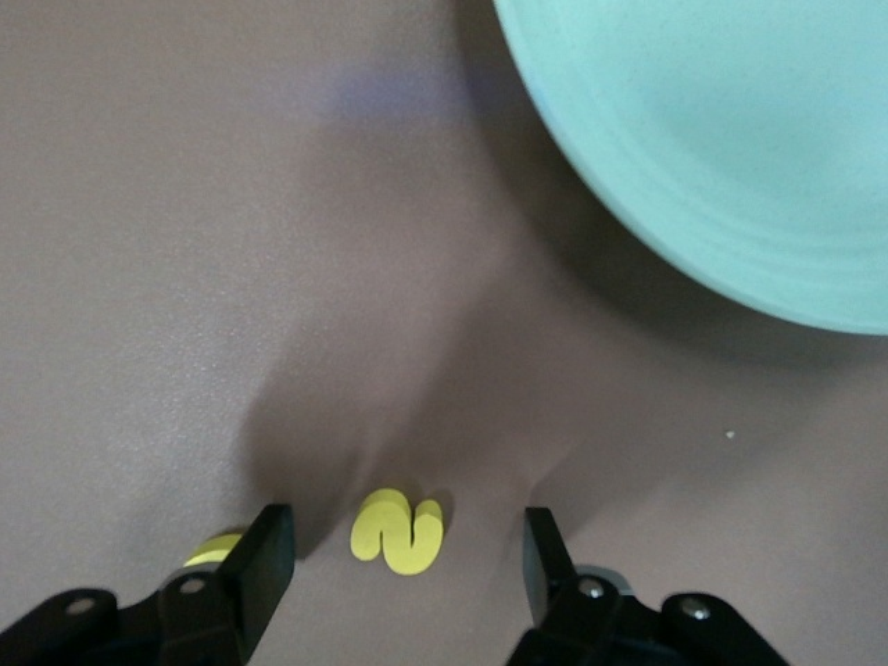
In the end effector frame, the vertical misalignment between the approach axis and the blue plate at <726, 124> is 115 mm up.
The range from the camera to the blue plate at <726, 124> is 131 mm.
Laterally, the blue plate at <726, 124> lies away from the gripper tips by 79 mm right.
